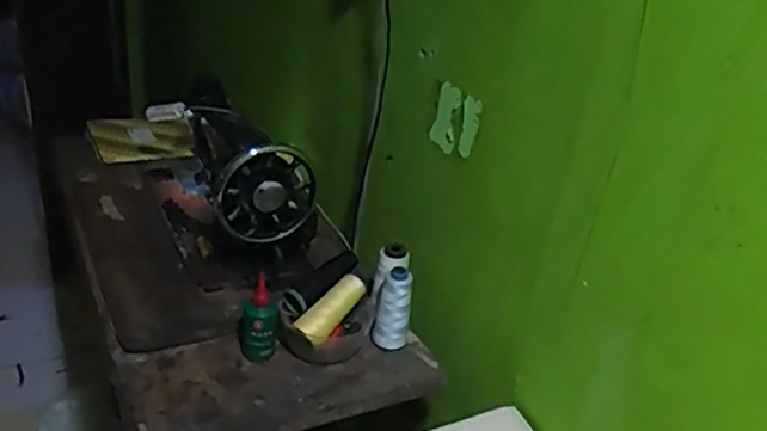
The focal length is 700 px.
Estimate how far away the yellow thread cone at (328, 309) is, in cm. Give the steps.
Edges: (304, 336), (363, 282)
True span ≈ 10.3 cm
Span in the image = √((363 − 304)² + (336 − 282)²) = 80 px
Distance = focal length × true span / span in the image = 700 × 10.3 / 80 = 90.1 cm
